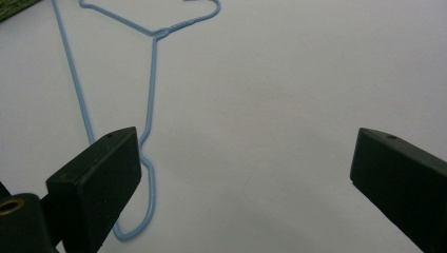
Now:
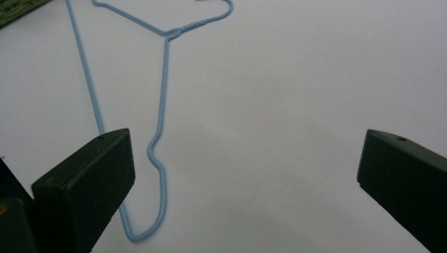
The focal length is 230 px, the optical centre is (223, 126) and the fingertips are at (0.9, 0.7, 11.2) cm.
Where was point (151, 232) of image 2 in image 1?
[139, 230]
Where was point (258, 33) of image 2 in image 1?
[246, 31]
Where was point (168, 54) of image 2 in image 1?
[156, 53]
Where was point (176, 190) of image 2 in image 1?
[165, 187]
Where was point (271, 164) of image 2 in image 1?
[260, 160]
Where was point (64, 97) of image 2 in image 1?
[51, 98]
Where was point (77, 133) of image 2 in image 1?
[64, 134]
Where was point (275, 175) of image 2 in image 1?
[264, 170]
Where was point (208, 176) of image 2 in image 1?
[197, 173]
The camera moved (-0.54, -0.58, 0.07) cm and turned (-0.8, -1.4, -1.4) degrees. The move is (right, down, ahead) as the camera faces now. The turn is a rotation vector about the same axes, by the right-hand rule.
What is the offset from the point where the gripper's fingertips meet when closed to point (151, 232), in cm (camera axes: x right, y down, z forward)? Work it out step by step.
In image 1: (139, 230)
Lens distortion: small
Corrected for the turn = (139, 230) rotated by (0.8, 1.4, 1.4) degrees = (143, 223)
Disparity in y = 223 − 232 = -9 px, too small to triangulate
Depth by eye ≈ 16.9 cm
Right of the camera = (x − centre x) × depth ÷ focal length = (151 − 223) × 16.9 ÷ 230 = -5.3 cm
Down from the camera = (y − centre y) × depth ÷ focal length = (232 − 126) × 16.9 ÷ 230 = 7.8 cm
From the fingertips = (right, down, depth) − fingertips = (-5.3, 7.8, 16.9) − (0.9, 0.7, 11.2) = (-6.2, 7.1, 5.7) cm
Is that point where the fingertips would close? no
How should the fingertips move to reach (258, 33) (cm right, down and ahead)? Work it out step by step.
In image 1: (246, 31)
Lens distortion: small
Corrected for the turn = (246, 31) rotated by (0.8, 1.4, 1.4) degrees = (254, 28)
Disparity in y = 28 − 33 = -5 px, too small to triangulate
Depth by eye ≈ 26.6 cm
Right of the camera ≈ 4.2 cm
Down from the camera ≈ -10.8 cm
From the fingertips = (right, down, depth) − fingertips = (4.2, -10.8, 26.6) − (0.9, 0.7, 11.2) = (3.3, -11.5, 15.4) cm
Is that point where the fingertips would close? no
